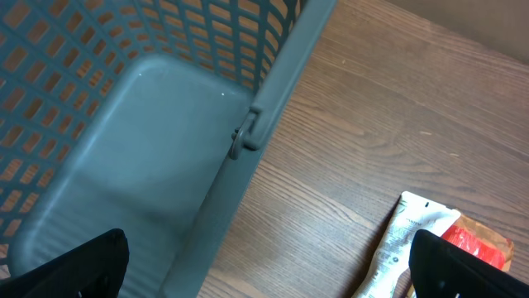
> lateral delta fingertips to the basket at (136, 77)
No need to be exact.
left: 20 centimeters
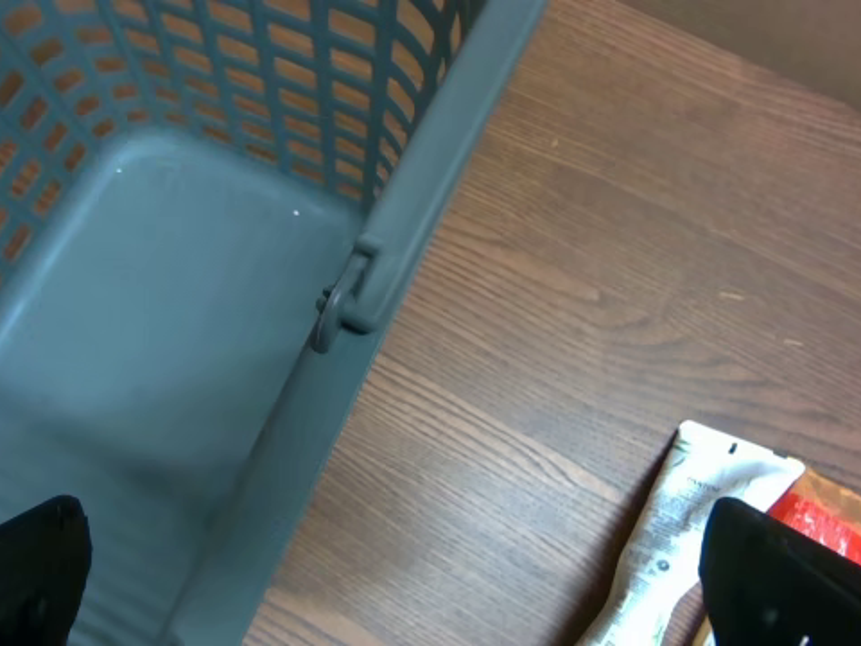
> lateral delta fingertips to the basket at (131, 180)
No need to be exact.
left: 19 centimeters
